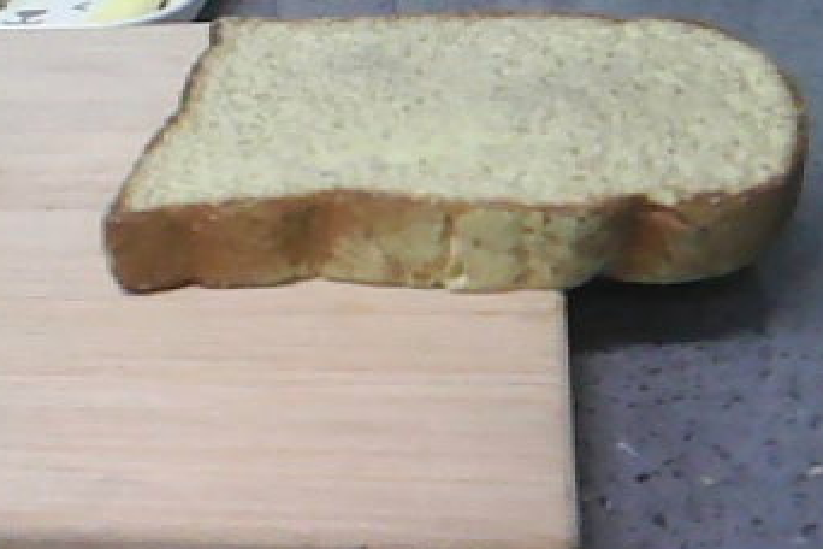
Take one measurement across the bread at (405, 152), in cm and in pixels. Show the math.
Actual size ~ 13.9 cm
Opposite edges: (140, 154), (804, 151)
Size in pixels = sqrt((804 - 140)**2 + (154 - 151)**2) = 664 px
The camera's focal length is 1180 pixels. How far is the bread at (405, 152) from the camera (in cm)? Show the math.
Depth = focal length * actual size / size in pixels = 1180 * 13.9 / 664 = 24.7 cm
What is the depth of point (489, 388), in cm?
21.1
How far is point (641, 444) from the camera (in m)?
0.219
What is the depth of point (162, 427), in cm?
20.8
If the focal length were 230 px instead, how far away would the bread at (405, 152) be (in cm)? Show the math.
Depth = focal length * actual size / size in pixels = 230 * 13.9 / 664 = 4.8 cm
